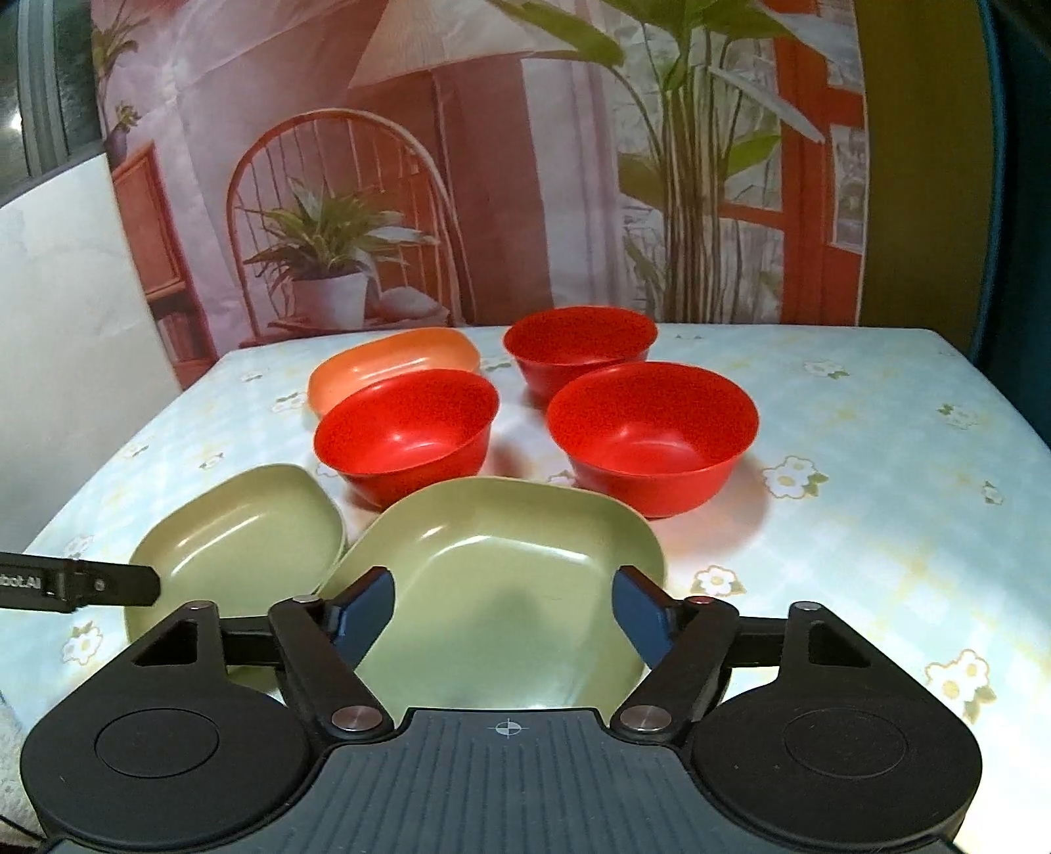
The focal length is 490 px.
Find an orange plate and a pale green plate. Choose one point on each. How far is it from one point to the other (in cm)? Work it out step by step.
Orange plate: pixel (406, 351), depth ≈ 46.1 cm
Pale green plate: pixel (501, 567), depth ≈ 24.3 cm
Offset in the image plane ≈ 18.3 cm
Depth offset = 46.1 − 24.3 = 21.8 cm
Total distance = √(offset in the image plane² + depth offset²) = √(18.3² + 21.8²) = 28.5 cm
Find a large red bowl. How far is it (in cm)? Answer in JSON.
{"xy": [655, 437], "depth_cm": 30.4}
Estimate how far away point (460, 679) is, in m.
0.196
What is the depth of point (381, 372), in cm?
45.2
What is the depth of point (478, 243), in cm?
57.9
